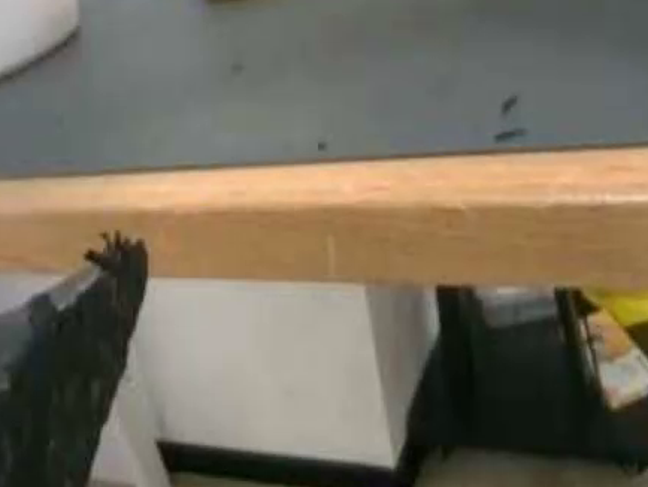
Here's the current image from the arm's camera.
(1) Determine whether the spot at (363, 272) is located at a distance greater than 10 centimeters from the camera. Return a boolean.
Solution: true
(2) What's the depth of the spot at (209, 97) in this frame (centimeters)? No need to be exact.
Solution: ~35 centimeters
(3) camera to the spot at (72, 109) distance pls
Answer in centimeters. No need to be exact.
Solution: ~39 centimeters
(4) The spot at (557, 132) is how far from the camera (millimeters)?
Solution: ~234 millimeters
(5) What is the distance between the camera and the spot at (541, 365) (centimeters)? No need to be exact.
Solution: ~136 centimeters
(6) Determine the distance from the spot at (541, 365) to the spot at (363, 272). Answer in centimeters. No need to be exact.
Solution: ~120 centimeters
